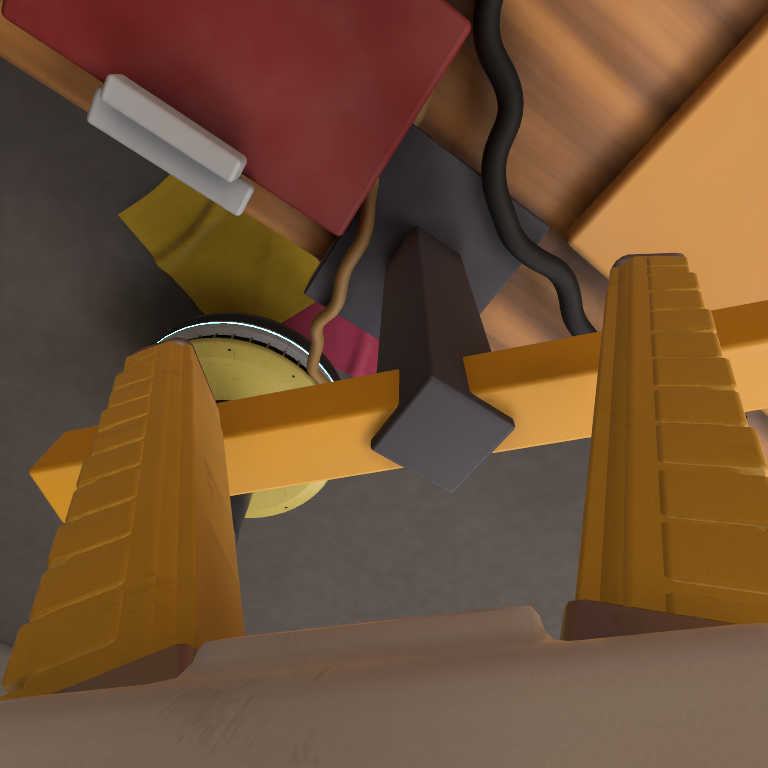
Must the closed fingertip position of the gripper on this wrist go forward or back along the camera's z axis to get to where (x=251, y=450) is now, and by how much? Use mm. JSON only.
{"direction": "forward", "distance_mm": 50}

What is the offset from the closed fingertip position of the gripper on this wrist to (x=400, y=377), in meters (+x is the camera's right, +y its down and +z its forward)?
(0.002, 0.011, 0.054)

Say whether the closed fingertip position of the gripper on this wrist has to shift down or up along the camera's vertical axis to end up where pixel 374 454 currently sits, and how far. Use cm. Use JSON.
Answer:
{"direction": "down", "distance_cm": 4.1}

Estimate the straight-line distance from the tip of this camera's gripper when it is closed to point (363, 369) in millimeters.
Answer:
1174

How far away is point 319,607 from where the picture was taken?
1.785 m

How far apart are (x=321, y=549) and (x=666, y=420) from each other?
5.451ft

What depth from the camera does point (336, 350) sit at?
4.336 feet

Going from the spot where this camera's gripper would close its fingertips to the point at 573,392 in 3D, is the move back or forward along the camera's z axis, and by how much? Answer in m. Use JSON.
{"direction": "forward", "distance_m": 0.033}

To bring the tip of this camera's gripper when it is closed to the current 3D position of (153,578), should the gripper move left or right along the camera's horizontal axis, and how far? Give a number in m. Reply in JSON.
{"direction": "left", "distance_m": 0.038}

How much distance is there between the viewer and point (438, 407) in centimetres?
19.9

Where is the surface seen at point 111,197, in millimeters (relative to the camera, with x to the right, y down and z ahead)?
(-575, -394, 1163)

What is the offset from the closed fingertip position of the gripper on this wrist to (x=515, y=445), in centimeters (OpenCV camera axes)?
(4.6, 3.7, 4.5)

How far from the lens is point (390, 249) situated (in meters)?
0.394

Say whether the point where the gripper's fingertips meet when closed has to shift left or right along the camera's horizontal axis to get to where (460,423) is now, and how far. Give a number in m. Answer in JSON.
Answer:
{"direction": "right", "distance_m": 0.023}

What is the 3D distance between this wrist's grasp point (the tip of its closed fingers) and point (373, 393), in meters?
0.053

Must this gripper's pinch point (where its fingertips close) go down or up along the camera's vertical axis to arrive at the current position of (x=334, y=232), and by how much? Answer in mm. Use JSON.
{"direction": "up", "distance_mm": 84}

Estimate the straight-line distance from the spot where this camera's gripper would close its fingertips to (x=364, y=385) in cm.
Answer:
6.0

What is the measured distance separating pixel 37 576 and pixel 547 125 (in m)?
1.995

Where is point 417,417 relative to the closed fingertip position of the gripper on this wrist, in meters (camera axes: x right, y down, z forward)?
(0.008, 0.026, 0.034)

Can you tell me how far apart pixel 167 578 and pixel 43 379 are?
1.549 meters
